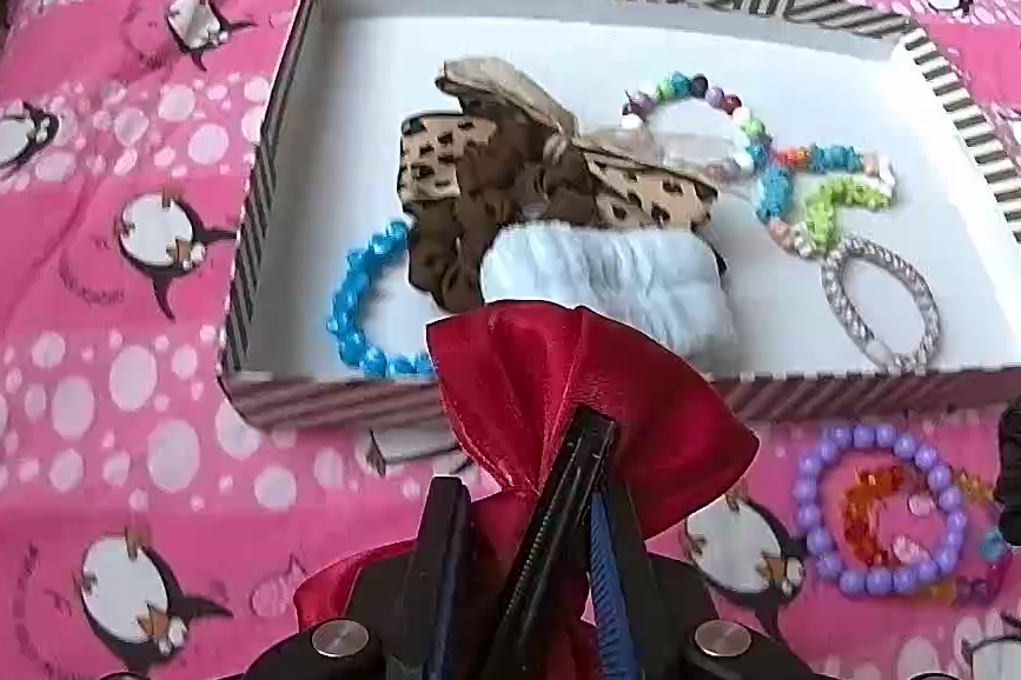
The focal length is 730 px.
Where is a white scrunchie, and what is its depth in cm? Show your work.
Location: (654, 281)
Edge pixels: (494, 239), (730, 308)
Apparent span = sqrt((730 - 494)**2 + (308 - 239)**2) = 246 px
Real span ~ 7.9 cm
Depth = focal length * real span / apparent span = 730 * 7.9 / 246 = 23.4 cm
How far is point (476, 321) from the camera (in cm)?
13.2
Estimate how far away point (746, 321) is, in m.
0.260
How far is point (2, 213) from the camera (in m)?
0.244
